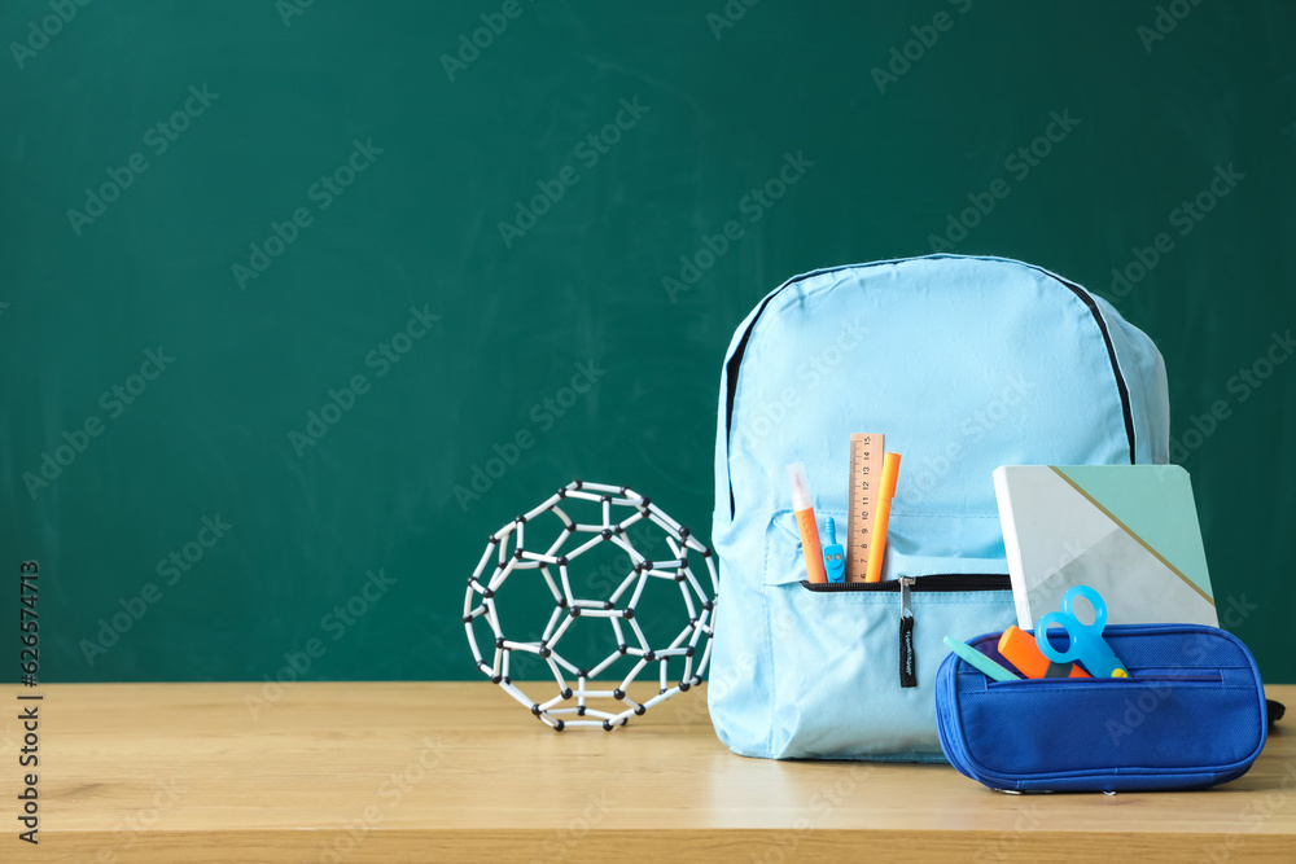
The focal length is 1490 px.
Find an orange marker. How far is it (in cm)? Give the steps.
Position in the image: (883, 516)
Opposite edges: (871, 580), (893, 454)
Apparent span = √((893 - 871)² + (580 - 454)²) = 128 px
Physical span ≈ 8.9 cm
Distance = focal length · physical span / apparent span = 1490 · 8.9 / 128 = 103.6 cm
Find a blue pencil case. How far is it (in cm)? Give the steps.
Position in the image: (1110, 718)
Opposite edges: (941, 731), (1262, 702)
Apparent span = √((1262 - 941)² + (731 - 702)²) = 322 px
Physical span ≈ 20.4 cm
Distance = focal length · physical span / apparent span = 1490 · 20.4 / 322 = 94.4 cm
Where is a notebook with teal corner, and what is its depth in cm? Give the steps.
Position in the image: (1106, 540)
Opposite edges: (999, 507), (1207, 574)
Apparent span = √((1207 - 999)² + (574 - 507)²) = 219 px
Physical span ≈ 14.6 cm
Distance = focal length · physical span / apparent span = 1490 · 14.6 / 219 = 99.3 cm
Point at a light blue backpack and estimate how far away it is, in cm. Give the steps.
Position in the image: (949, 434)
Opposite edges: (735, 749), (1030, 267)
Apparent span = √((1030 - 735)² + (749 - 267)²) = 565 px
Physical span ≈ 40.3 cm
Distance = focal length · physical span / apparent span = 1490 · 40.3 / 565 = 106.3 cm
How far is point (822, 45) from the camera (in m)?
1.54
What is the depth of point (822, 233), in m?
1.54
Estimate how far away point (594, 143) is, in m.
1.53
